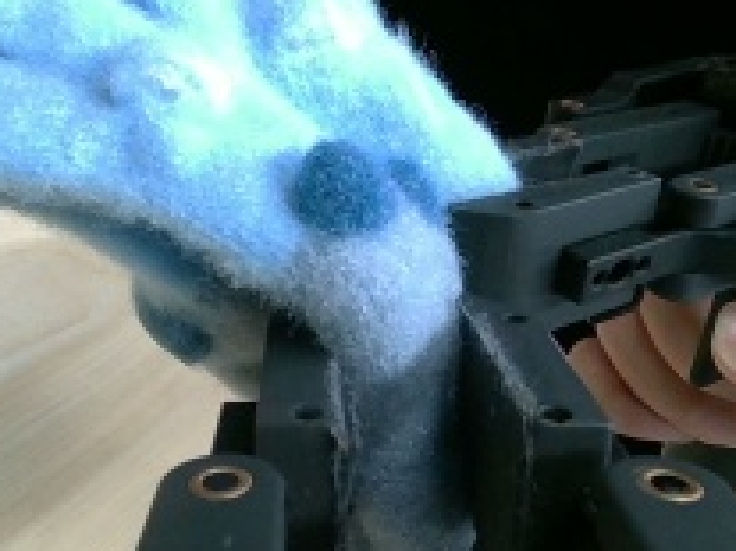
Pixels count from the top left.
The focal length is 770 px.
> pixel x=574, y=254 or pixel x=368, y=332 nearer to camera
pixel x=368, y=332
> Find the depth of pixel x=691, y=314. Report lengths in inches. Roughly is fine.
7
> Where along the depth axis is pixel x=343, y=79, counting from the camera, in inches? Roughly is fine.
4
